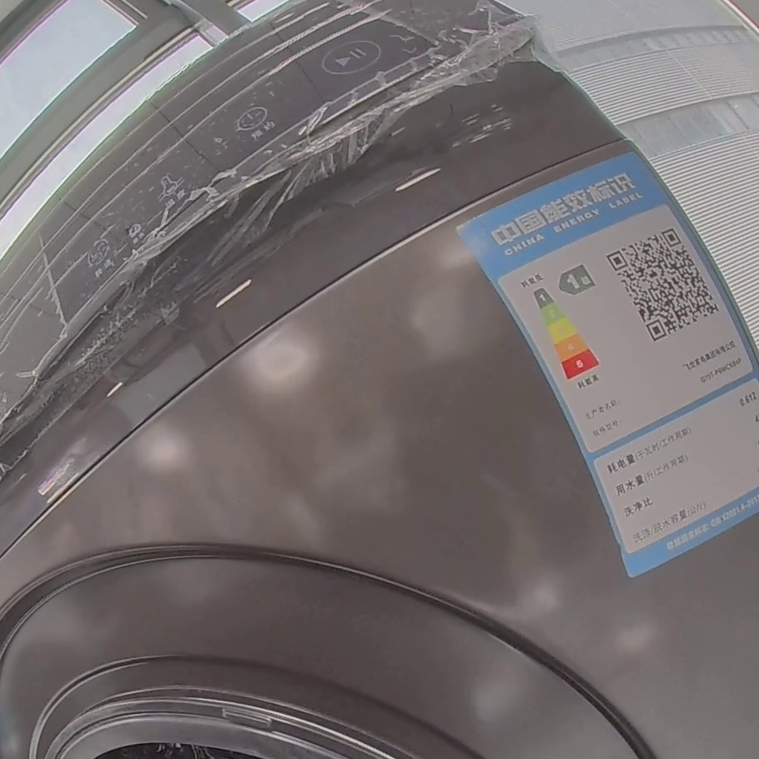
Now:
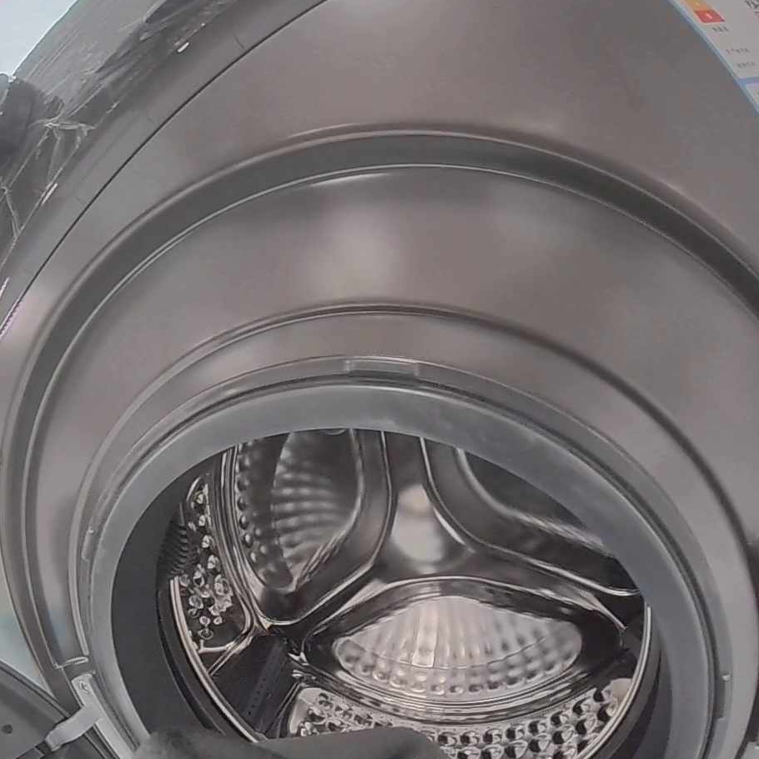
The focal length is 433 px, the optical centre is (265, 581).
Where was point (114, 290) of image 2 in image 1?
[43, 608]
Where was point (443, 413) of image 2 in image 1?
[291, 751]
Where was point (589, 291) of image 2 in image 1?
[402, 668]
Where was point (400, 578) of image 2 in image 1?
hidden
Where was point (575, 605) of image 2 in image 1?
hidden
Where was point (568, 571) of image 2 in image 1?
hidden
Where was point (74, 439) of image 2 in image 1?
[24, 697]
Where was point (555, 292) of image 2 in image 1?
[374, 669]
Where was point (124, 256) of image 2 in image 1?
[47, 587]
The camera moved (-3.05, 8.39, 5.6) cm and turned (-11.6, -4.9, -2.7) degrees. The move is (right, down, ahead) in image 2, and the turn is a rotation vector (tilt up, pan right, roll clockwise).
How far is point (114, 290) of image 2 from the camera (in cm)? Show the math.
Same point in image 1: (43, 608)
Lens distortion: too large to triangulate
Depth ≈ 14.8 cm
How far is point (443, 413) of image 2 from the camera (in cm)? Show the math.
Same point in image 1: (291, 751)
Lens distortion: too large to triangulate
Depth ≈ 11.9 cm
